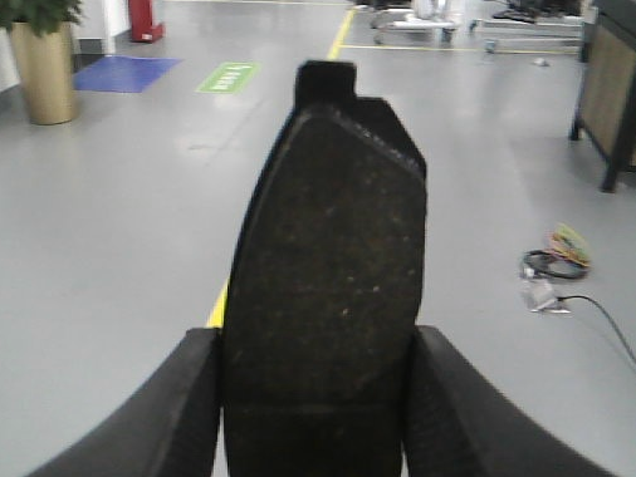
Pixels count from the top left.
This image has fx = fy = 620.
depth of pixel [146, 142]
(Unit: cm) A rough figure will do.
approx. 307 cm
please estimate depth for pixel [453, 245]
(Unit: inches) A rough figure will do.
approx. 89 in
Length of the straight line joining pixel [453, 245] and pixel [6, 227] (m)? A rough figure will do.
approx. 1.65 m
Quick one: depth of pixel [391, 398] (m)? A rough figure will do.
approx. 0.12 m
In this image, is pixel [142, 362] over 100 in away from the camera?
no
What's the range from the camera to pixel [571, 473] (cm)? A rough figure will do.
approx. 7 cm
